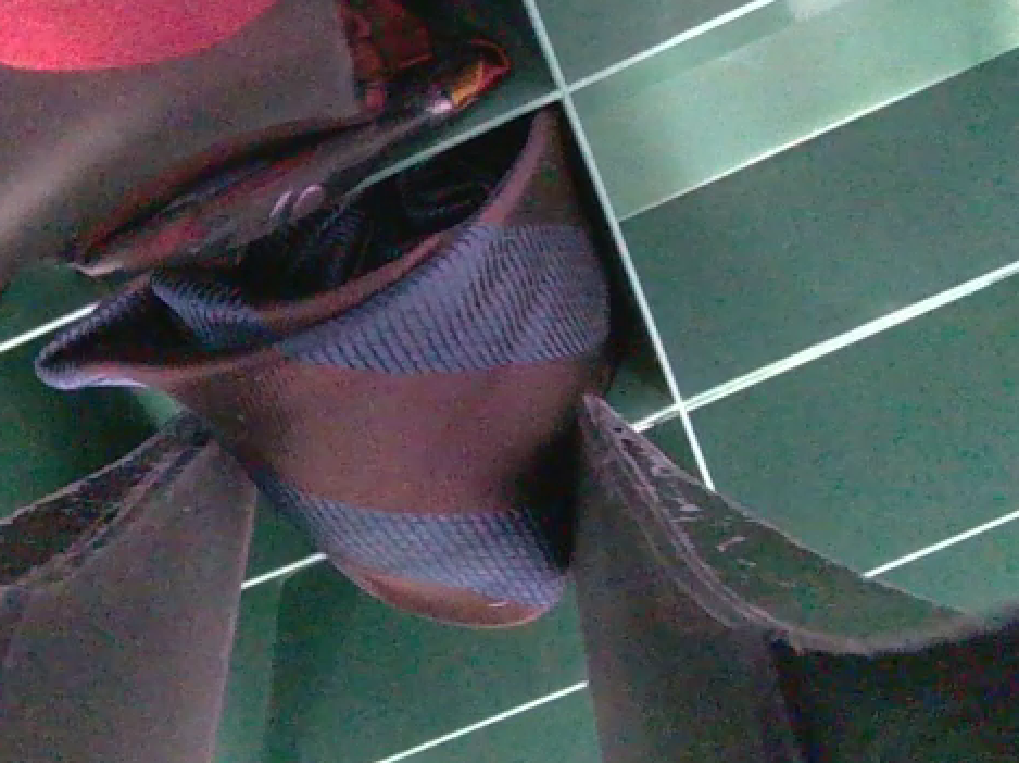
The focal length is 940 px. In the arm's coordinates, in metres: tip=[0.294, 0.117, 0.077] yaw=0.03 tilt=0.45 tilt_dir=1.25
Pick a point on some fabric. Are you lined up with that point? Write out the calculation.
Fabric: at (381, 355)
Spot straight below the gripper: (413, 407)
Error right in the image ≈ -0.006 m
Error up in the image ≈ 0.024 m
Image right, in the arm's axes = (cos(yaw), sin(yaw)) = (cos(0.03), sin(0.03)) = (1.000, 0.030)
Image up, in the arm's axes = (-sin(yaw), cos(yaw)) = (-0.030, 1.000)
Move = error right × image right + error up × image up = -0.006 × (1.000, 0.030) + 0.024 × (-0.030, 1.000) = (-0.007, 0.024) m
New position = tip + move = (0.294, 0.117) + (-0.007, 0.024) = (0.287, 0.141) m
Distance to move = √((-0.007)² + 0.024²) = 0.025 m
Lined up (within 0.02 m)? 0.025 ≥ 0.02, so no
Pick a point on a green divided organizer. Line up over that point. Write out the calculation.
Green divided organizer: at (937, 18)
Spot straight below the gripper: (413, 407)
Error right in the image ≈ 0.121 m
Error up in the image ≈ 0.047 m
Image right, in the arm's axes = (cos(yaw), sin(yaw)) = (cos(0.03), sin(0.03)) = (1.000, 0.030)
Image up, in the arm's axes = (-sin(yaw), cos(yaw)) = (-0.030, 1.000)
Move = error right × image right + error up × image up = 0.121 × (1.000, 0.030) + 0.047 × (-0.030, 1.000) = (0.120, 0.051) m
New position = tip + move = (0.294, 0.117) + (0.120, 0.051) = (0.414, 0.168) m
Distance to move = √(0.120² + 0.051²) = 0.130 m
Lined up before the move (within 0.02 m)? 0.130 ≥ 0.02, so no
